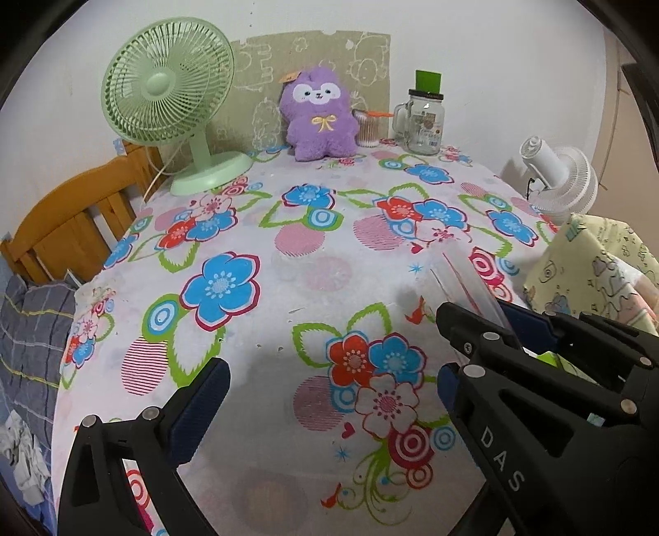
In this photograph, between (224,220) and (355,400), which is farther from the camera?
(224,220)

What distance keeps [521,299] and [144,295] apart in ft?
1.263

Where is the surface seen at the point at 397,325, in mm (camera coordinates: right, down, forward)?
(49, 28, 187)

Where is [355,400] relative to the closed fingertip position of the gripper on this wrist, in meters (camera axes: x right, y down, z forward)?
(0.015, 0.037, 0.021)

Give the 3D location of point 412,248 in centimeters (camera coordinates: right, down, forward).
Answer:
(8.0, -4.0, 24.1)

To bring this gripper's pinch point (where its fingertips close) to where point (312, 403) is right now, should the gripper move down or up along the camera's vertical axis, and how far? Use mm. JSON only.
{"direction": "down", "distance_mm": 39}

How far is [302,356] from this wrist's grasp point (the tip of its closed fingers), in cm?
5.0

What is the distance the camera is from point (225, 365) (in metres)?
0.106

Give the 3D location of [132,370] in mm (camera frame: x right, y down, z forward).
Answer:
(-175, 71, 162)

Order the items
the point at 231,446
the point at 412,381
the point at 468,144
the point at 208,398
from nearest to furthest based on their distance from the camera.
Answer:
the point at 208,398, the point at 231,446, the point at 412,381, the point at 468,144

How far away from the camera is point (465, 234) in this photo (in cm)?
26.1

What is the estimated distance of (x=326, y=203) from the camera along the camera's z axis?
12.23 inches

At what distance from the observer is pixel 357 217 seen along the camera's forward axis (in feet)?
0.937

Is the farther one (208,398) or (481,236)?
(481,236)

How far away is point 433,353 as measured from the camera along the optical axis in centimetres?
16.9

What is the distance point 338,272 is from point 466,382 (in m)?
0.175

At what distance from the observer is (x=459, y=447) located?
0.122 meters

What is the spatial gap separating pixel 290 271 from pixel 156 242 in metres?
0.213

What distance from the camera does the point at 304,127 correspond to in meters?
0.387

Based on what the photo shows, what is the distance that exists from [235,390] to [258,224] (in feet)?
0.645

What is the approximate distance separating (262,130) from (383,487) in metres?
0.626

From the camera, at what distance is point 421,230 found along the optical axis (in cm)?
26.6

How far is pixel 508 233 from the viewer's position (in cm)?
26.6

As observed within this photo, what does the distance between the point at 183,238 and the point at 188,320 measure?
0.142m

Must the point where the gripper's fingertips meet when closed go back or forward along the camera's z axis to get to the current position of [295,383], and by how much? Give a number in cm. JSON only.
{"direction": "forward", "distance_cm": 3.0}

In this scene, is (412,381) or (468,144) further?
(468,144)

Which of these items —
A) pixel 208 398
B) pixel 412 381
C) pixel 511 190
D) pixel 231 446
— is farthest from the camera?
pixel 511 190
